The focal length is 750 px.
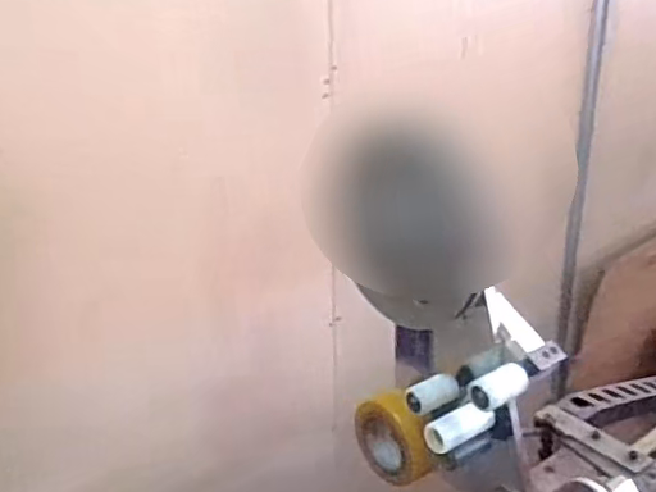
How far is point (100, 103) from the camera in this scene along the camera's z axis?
1061 mm

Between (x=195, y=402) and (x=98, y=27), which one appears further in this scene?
(x=195, y=402)

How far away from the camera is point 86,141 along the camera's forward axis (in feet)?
3.52

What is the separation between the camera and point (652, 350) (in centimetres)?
212.4

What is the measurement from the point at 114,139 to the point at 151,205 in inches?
5.35

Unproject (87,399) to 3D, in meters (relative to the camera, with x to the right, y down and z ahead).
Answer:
(-0.412, 0.262, 1.279)

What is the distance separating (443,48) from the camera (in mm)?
1288

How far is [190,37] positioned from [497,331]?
613 mm

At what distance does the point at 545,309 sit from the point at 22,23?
49.82 inches

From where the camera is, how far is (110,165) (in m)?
1.12

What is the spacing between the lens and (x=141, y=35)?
105.0 centimetres

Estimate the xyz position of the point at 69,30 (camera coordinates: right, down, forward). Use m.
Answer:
(-0.343, -0.287, 0.990)

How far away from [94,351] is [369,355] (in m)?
0.50

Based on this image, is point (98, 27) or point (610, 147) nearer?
point (98, 27)

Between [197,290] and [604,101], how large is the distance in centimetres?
117.9

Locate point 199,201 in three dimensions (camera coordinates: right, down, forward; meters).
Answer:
(-0.211, -0.072, 1.224)

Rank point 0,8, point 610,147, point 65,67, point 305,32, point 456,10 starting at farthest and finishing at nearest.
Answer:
point 610,147
point 456,10
point 305,32
point 65,67
point 0,8

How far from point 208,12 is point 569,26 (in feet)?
2.73

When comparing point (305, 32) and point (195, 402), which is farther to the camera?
point (195, 402)

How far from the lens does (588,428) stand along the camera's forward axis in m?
1.06

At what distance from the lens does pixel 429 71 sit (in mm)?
1285

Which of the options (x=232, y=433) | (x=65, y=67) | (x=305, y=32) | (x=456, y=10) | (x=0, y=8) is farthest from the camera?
(x=232, y=433)

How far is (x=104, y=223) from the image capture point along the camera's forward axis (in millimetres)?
1167
